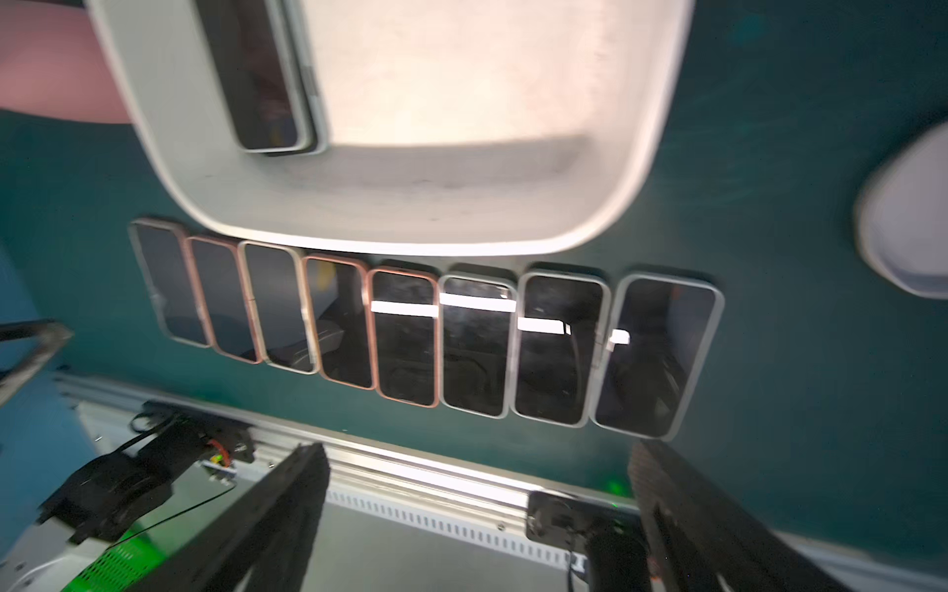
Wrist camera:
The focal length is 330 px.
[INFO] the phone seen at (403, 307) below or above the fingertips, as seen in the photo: above
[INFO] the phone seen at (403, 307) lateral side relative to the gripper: left
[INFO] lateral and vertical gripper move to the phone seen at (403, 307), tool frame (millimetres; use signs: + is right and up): -75, -76
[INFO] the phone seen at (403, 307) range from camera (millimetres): 330
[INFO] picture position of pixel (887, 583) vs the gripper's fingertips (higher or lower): lower
